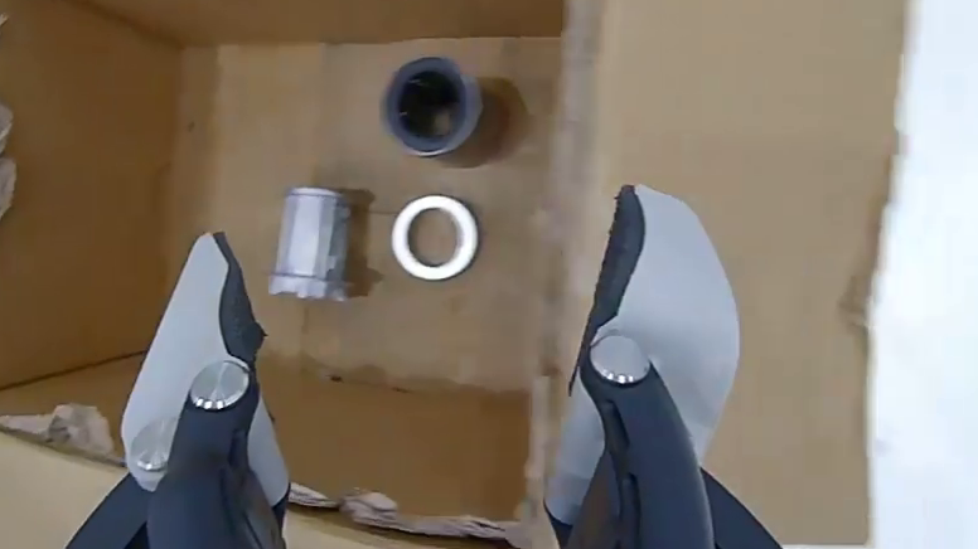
(1) To lose sight of the metal cylinder at pixel [313, 251] as quickly as possible by panning, which way should the camera go, right or left? Answer in JSON.
Solution: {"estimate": "right"}
(2) If the image were mirrored left to right before planning, on which side, left or right, would the metal cylinder at pixel [313, 251] appear? Answer in JSON.
Solution: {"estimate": "right"}
